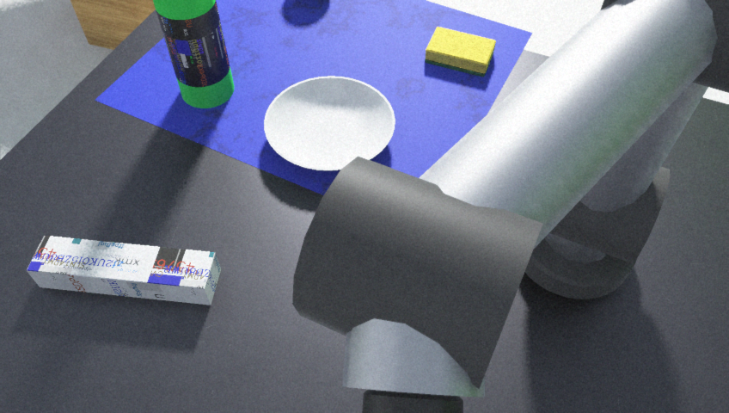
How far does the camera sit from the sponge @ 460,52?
Around 37 in
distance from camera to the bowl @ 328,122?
Around 35 in
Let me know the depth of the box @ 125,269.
Around 27 in
